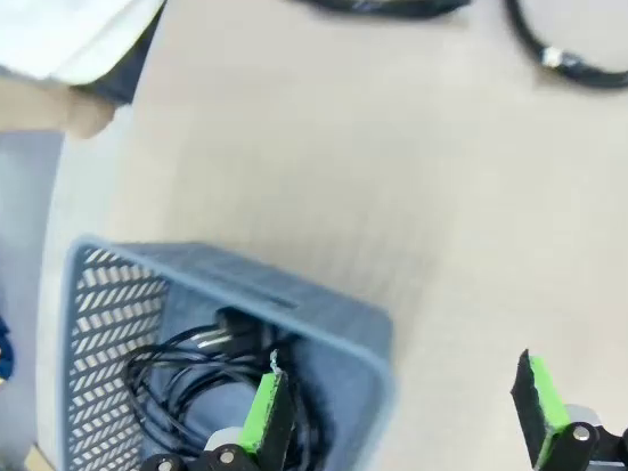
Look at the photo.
<question>The surface at (x=203, y=306) — depth? (in cm) No need to be exact.</question>
<answer>Close to 35 centimetres.</answer>
<question>Checking: how far is the surface at (x=220, y=271) from my camera right now? (in cm) No need to be exact.</question>
<answer>Its depth is about 27 centimetres.</answer>
<question>I want the one farther from the camera, the surface at (x=87, y=204) or the surface at (x=380, y=306).</question>
<answer>Farther: the surface at (x=87, y=204)</answer>
